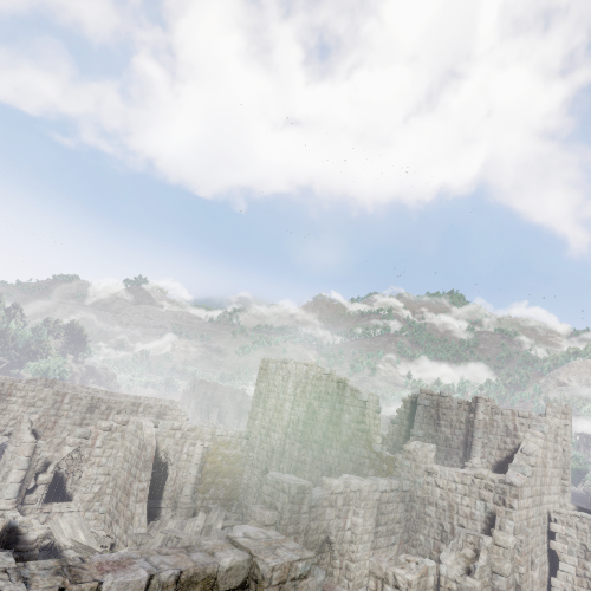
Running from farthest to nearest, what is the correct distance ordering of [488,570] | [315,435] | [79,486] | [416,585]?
[315,435] → [79,486] → [488,570] → [416,585]

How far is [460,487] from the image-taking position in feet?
61.4

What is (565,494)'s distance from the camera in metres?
22.4

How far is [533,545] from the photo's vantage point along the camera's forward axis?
18249mm

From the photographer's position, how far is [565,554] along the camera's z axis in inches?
747

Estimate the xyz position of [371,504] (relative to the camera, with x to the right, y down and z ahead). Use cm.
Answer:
(346, 941, 1672)

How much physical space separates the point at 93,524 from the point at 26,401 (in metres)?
8.26

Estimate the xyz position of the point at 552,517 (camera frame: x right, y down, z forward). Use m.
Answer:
(14.89, 12.95, 20.99)

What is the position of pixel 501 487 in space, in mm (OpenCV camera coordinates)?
(9837, 9243, 17402)

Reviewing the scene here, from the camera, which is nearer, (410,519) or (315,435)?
(410,519)

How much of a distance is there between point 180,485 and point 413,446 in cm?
1567

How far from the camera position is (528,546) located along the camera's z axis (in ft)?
54.0

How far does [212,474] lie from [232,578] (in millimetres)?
23472

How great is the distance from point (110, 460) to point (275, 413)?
37.7 feet

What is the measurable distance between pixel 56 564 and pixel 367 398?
20.9 meters

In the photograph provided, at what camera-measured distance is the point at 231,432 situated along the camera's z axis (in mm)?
28974

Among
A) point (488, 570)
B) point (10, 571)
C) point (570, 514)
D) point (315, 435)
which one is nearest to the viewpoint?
point (10, 571)

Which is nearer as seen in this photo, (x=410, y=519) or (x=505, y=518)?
(x=505, y=518)

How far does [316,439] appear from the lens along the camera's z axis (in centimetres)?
2614

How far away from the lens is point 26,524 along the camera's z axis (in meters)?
16.9

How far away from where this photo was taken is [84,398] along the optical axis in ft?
85.3

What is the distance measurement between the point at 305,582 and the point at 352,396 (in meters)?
18.7

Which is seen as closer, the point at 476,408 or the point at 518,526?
the point at 518,526
